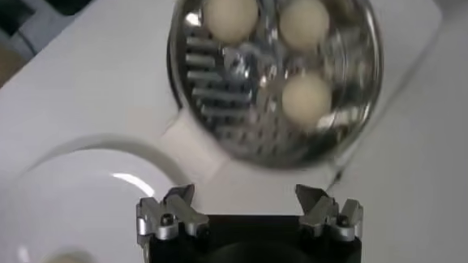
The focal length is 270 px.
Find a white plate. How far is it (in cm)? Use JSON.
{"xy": [65, 212], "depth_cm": 46.2}
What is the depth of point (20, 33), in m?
0.850
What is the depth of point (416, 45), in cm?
70.3
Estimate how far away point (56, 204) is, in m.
0.456
